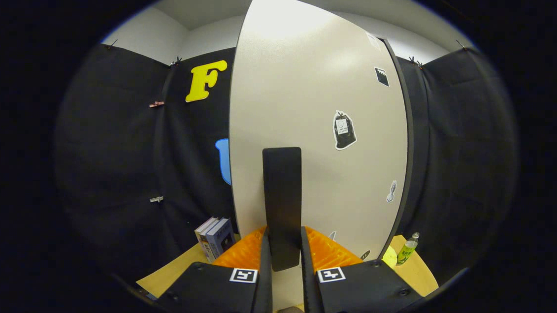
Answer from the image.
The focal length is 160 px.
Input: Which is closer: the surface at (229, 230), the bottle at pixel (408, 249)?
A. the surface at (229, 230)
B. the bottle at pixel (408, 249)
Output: B
